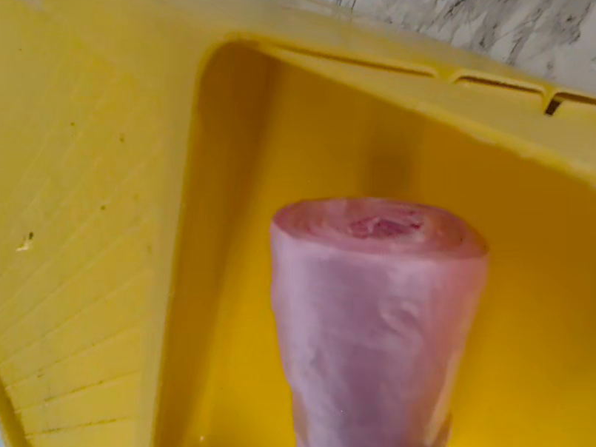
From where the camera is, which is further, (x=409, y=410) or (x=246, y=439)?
(x=246, y=439)

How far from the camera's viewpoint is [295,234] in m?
0.082

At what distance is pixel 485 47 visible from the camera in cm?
27.5

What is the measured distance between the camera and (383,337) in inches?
2.95

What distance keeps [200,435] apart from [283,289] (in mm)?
168

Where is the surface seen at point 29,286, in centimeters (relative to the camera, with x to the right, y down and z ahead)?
(-9.1, 2.0, 18.5)

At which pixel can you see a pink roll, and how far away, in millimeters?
[375,335], 75 millimeters

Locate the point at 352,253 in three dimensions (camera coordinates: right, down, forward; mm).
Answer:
(8, 4, 73)

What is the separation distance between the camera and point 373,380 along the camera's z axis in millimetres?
76

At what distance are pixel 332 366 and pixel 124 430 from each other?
0.268 ft

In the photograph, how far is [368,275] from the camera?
0.073 metres

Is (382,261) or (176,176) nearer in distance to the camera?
(382,261)

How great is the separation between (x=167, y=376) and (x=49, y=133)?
7.7 centimetres

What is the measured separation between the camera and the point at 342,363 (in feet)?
0.251

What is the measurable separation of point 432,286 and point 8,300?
191 mm

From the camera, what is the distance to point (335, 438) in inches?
3.14

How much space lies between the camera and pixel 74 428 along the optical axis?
0.167 m

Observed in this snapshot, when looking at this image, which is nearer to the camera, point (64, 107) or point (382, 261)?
point (382, 261)
